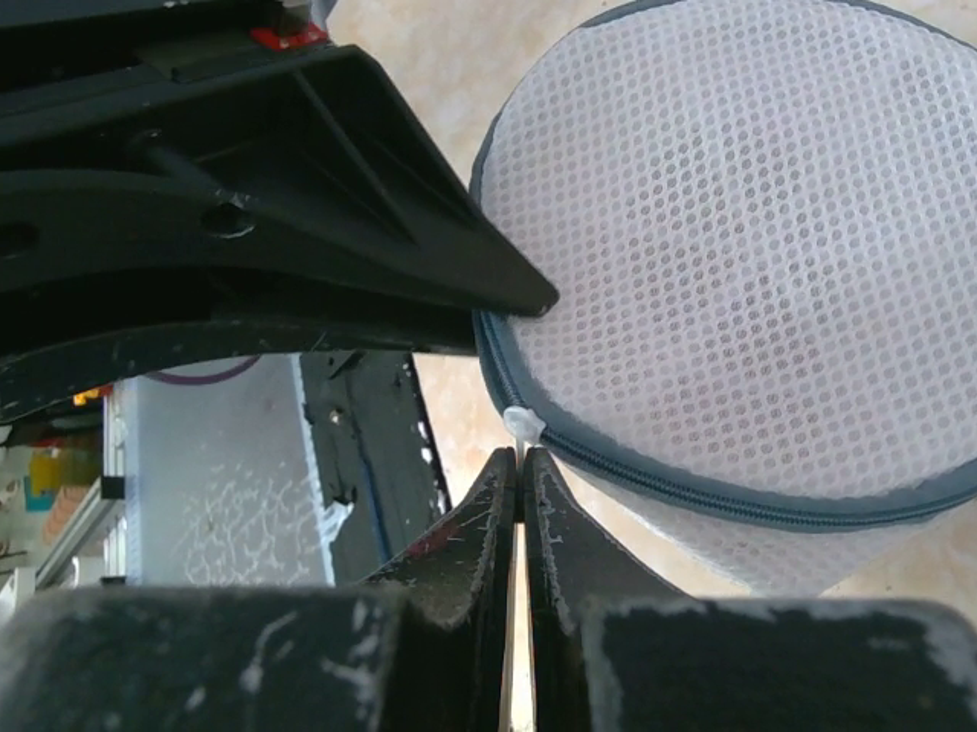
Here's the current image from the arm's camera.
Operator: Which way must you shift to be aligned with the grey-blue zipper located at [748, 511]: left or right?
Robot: Right
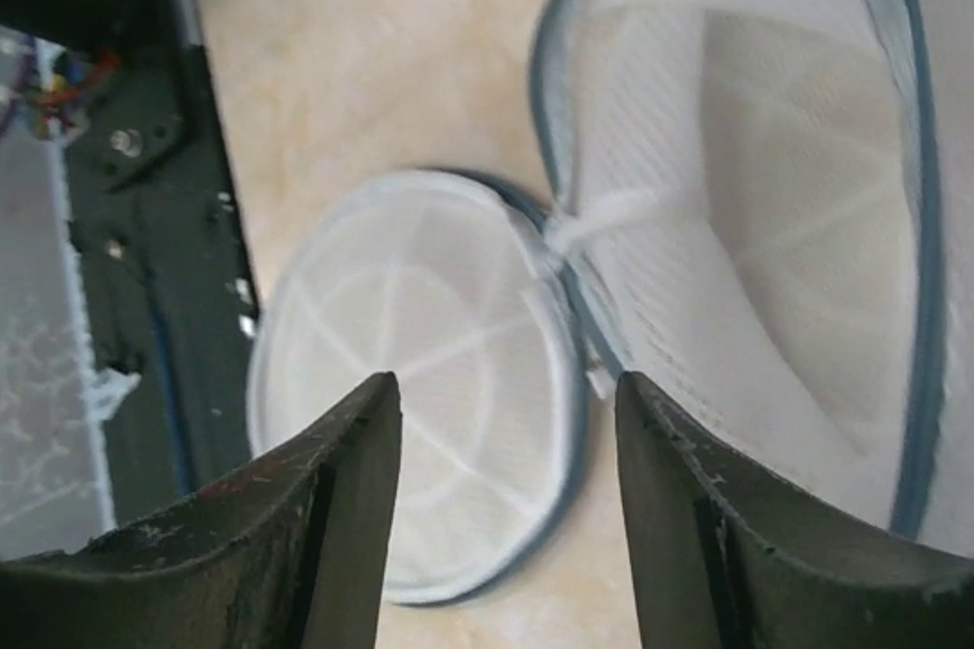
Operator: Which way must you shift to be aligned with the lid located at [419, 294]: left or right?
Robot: Left
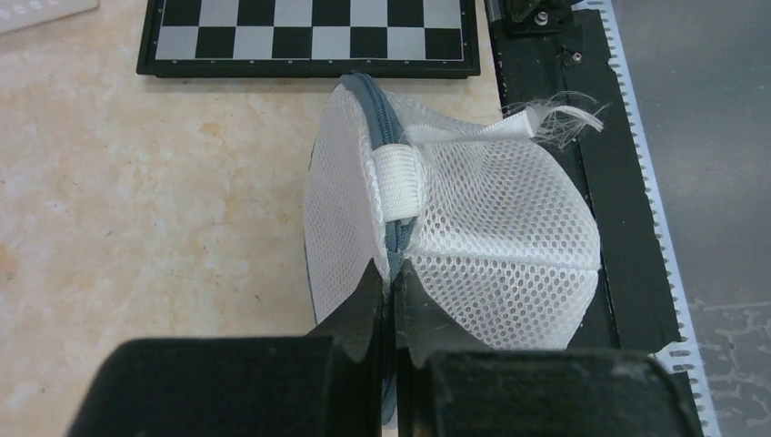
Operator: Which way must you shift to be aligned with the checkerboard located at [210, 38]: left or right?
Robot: Left
